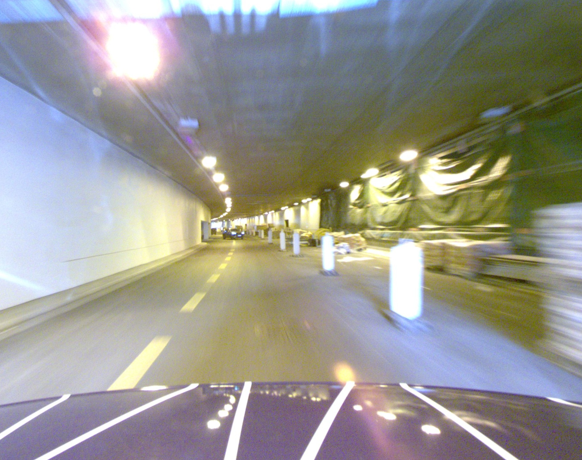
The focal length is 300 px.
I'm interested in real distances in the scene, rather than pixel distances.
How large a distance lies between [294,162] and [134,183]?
22.1 ft

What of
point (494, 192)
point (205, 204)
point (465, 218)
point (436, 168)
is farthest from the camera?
point (205, 204)

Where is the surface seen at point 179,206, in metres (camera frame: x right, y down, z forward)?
(-7.24, -1.52, 18.75)

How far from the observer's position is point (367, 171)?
54.6 ft

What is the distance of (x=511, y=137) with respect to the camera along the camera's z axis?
362 inches

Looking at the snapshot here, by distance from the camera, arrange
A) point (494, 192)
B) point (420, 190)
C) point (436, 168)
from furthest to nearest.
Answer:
point (420, 190), point (436, 168), point (494, 192)

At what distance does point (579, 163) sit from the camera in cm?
750

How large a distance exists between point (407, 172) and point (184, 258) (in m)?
11.9

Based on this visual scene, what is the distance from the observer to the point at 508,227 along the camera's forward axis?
9211mm

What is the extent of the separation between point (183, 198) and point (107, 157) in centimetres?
1116

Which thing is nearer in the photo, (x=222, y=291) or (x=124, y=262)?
(x=222, y=291)

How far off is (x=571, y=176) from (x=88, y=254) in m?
11.9

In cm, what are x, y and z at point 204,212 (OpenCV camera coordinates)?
(-959, -196, 3221)

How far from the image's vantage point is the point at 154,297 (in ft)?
23.5

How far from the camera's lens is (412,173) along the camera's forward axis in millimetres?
14175

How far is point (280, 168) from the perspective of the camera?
47.7ft

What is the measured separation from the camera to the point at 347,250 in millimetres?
16443

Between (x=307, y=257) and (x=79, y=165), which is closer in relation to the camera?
(x=79, y=165)

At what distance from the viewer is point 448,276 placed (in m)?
9.44

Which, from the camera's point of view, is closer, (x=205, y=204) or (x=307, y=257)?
(x=307, y=257)

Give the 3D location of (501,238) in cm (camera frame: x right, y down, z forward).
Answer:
(583, 25, 950)

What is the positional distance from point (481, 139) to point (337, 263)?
6425 millimetres

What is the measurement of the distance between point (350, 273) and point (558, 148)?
5914mm
